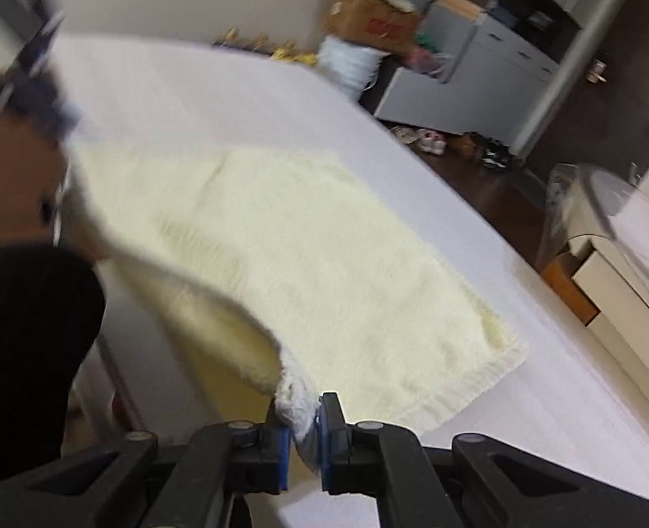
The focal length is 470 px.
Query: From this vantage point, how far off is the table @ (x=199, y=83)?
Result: The table @ (x=199, y=83) lies at roughly 18.7 inches from the camera.
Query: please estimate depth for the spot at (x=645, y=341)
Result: The distance between the lens and the spot at (x=645, y=341) is 14.8 inches.
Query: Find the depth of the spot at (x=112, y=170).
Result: From the viewpoint of this photo, the spot at (x=112, y=170) is 10.8 inches away.
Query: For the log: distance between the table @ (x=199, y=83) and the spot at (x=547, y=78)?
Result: Between the table @ (x=199, y=83) and the spot at (x=547, y=78), the distance is 128.2 inches.
